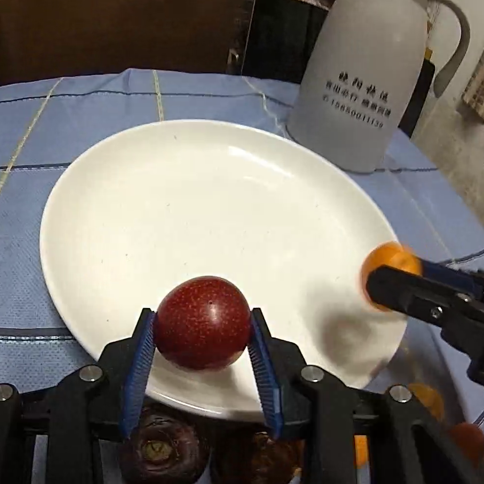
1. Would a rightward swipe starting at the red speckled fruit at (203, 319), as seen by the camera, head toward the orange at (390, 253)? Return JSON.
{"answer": "yes"}
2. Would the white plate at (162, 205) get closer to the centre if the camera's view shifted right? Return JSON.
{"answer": "no"}
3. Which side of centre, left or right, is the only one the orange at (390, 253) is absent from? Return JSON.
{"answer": "left"}
